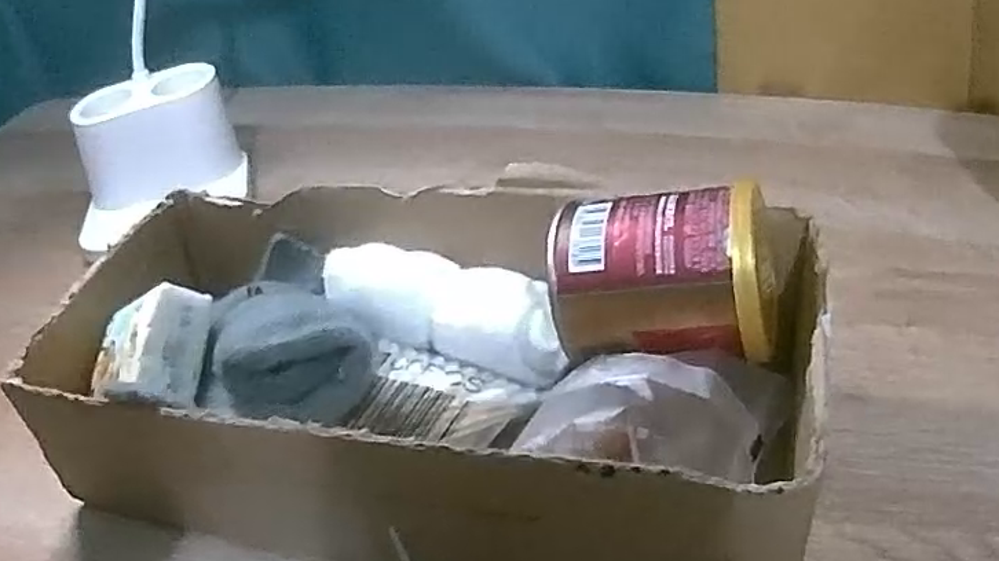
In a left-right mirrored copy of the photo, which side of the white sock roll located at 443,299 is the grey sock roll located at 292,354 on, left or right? Right
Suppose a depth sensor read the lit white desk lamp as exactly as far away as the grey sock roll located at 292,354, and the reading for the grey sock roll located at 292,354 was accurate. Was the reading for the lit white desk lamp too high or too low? Too low
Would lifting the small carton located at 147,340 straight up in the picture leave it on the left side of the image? Yes
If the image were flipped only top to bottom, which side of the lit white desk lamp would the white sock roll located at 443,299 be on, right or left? Right
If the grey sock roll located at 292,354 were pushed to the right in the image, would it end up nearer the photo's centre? Yes
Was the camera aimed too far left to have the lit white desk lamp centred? No
